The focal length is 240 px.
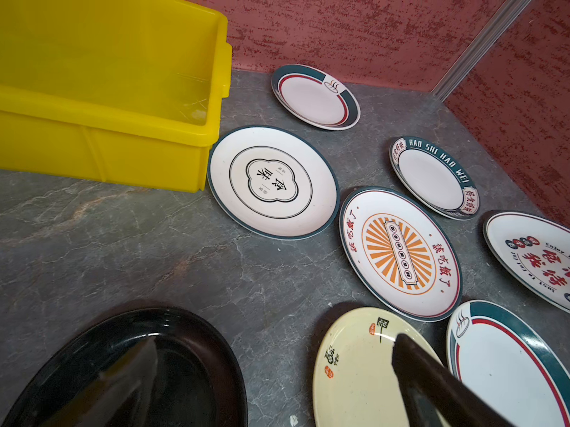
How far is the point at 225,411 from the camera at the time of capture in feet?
0.599

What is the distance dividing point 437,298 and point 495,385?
97mm

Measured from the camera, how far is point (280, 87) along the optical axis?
453mm

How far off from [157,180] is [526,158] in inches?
31.79

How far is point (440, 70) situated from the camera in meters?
0.693

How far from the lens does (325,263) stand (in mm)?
294

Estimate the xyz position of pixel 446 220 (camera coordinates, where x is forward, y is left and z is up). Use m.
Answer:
(0.419, -0.272, -0.011)

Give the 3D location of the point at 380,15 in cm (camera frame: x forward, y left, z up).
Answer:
(50.2, -19.5, 38.3)

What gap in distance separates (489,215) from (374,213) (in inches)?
10.96

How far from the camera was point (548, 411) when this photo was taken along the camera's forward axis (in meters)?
0.284

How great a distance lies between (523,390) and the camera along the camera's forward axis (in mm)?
287

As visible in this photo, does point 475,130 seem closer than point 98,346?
No

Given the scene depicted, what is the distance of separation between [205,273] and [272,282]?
70mm

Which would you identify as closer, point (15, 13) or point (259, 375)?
point (259, 375)

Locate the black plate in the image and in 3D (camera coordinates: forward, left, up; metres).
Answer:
(83,351), at (0.168, 0.147, -0.094)

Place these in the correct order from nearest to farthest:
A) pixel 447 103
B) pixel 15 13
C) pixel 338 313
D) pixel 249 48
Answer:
pixel 338 313 → pixel 15 13 → pixel 249 48 → pixel 447 103

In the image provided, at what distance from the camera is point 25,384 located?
0.530 feet

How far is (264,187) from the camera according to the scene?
316 millimetres
